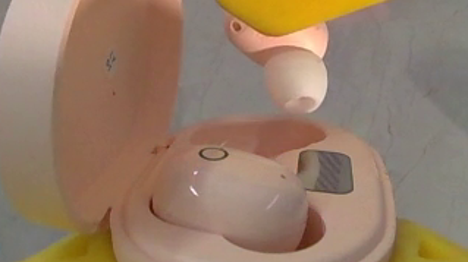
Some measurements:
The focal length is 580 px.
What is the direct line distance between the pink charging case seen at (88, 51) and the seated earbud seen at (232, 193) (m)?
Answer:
0.028 m
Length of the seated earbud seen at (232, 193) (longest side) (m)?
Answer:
0.021 m
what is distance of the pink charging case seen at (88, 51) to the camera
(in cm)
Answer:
8.0 cm
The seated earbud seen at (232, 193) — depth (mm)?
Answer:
72 mm
